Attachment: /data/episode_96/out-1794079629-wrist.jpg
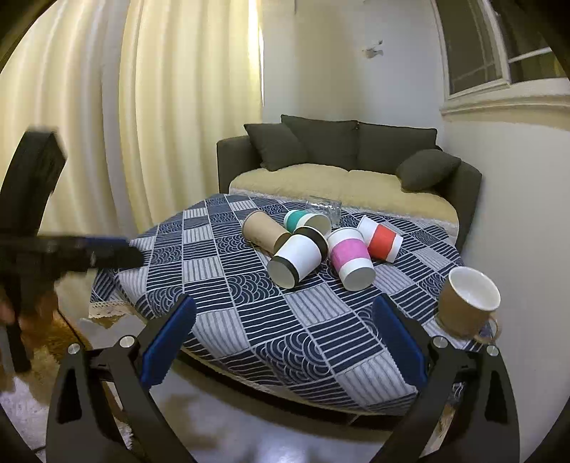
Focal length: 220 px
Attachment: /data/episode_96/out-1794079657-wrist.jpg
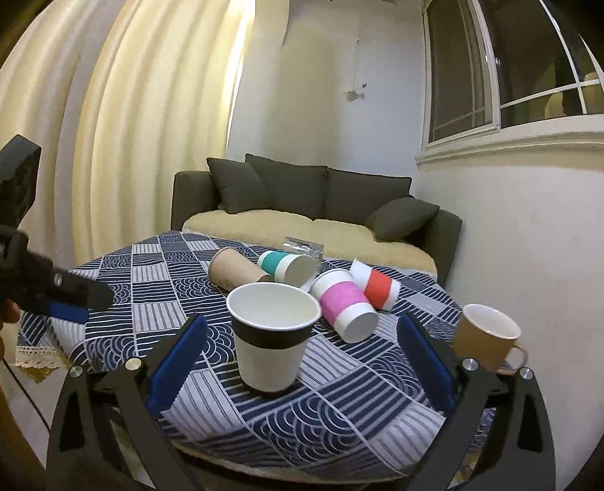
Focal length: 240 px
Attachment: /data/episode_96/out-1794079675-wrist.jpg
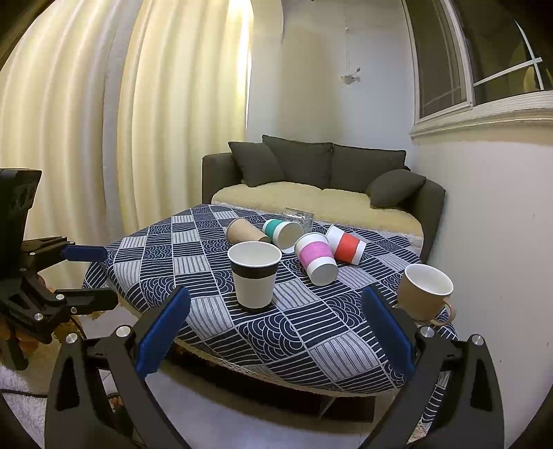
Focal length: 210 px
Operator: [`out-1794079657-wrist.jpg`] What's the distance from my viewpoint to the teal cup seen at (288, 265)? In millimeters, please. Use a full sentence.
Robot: The teal cup seen at (288, 265) appears at a camera distance of 367 millimetres.
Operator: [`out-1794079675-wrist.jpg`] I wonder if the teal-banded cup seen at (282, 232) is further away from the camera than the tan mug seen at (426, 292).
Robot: yes
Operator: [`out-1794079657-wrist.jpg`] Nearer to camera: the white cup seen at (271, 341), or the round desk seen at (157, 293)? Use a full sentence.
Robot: Checking the white cup seen at (271, 341) against the round desk seen at (157, 293), the one with less depth is the white cup.
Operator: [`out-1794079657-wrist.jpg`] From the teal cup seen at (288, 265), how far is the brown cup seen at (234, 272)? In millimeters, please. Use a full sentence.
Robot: Going straight from the teal cup seen at (288, 265) to the brown cup seen at (234, 272) covers 84 millimetres.
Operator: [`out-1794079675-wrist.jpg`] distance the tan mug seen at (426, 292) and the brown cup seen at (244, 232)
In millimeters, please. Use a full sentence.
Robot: The Euclidean distance from the tan mug seen at (426, 292) to the brown cup seen at (244, 232) measures 377 millimetres.
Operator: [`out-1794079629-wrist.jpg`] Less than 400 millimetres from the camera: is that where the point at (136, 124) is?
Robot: no
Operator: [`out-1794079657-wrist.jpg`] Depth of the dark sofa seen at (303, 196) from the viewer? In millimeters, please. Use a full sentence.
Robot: Seen from the camera, the dark sofa seen at (303, 196) lies at a depth of 1408 millimetres.
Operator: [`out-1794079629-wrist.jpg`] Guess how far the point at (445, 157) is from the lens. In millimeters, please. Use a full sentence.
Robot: From where the picture was taken, the point at (445, 157) is about 769 millimetres away.
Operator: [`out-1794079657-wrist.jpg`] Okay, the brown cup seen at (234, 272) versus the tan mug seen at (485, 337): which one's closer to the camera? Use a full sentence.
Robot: Between the brown cup seen at (234, 272) and the tan mug seen at (485, 337), the one that comes first in depth is the tan mug.
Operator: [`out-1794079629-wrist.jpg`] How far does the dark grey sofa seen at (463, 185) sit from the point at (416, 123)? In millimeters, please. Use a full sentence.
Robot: The distance of the point at (416, 123) from the dark grey sofa seen at (463, 185) is about 726 millimetres.
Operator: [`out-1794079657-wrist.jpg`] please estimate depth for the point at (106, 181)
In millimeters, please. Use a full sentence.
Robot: Looking through the camera, the point at (106, 181) is about 714 millimetres away.
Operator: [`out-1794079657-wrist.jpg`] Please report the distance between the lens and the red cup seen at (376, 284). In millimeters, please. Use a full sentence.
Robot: From where the picture was taken, the red cup seen at (376, 284) is about 366 millimetres away.
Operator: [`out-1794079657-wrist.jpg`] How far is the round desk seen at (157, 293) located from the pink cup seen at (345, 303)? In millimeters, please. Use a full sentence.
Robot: The segment joining the round desk seen at (157, 293) and the pink cup seen at (345, 303) has a length of 287 millimetres.
